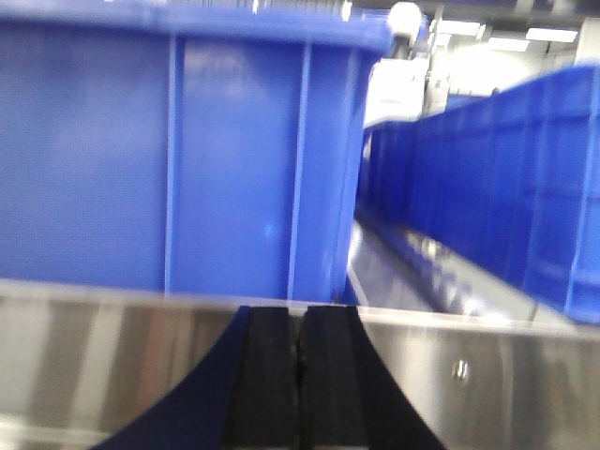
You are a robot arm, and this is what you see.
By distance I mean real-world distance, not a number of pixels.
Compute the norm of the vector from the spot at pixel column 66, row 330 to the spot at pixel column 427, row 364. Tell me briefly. Looks like 18.7 centimeters.
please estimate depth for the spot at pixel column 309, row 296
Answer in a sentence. I'd say 25.9 centimeters.
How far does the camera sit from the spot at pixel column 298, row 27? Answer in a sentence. The depth is 22.1 centimeters.
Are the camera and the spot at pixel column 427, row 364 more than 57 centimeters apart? nope
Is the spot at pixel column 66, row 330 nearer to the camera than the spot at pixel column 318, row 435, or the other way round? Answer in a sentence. The spot at pixel column 318, row 435 is in front.
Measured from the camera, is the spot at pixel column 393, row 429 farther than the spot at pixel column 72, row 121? nope
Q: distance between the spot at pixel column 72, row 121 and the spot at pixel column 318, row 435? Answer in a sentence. I'd say 22.1 centimeters.
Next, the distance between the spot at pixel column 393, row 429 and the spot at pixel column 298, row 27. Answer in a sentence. I get 19.3 centimeters.
